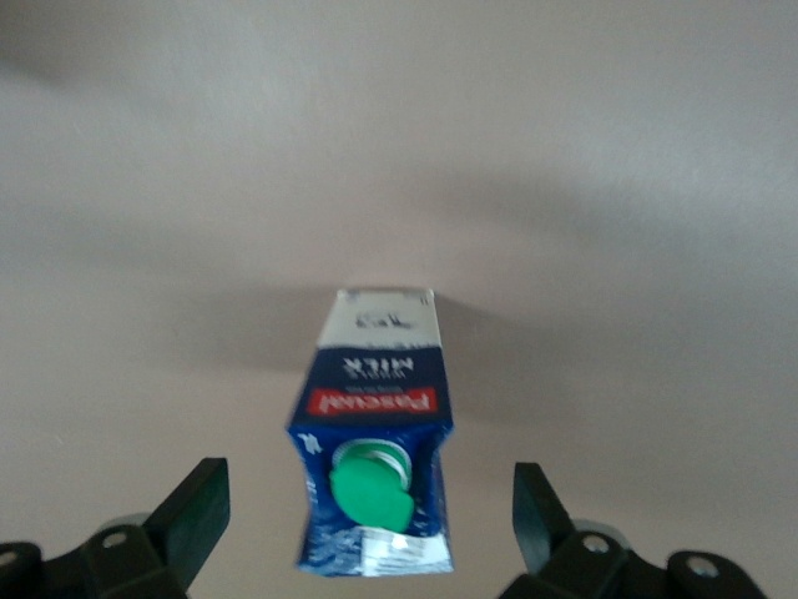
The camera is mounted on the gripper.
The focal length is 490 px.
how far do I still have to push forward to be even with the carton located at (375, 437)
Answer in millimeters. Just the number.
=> 38
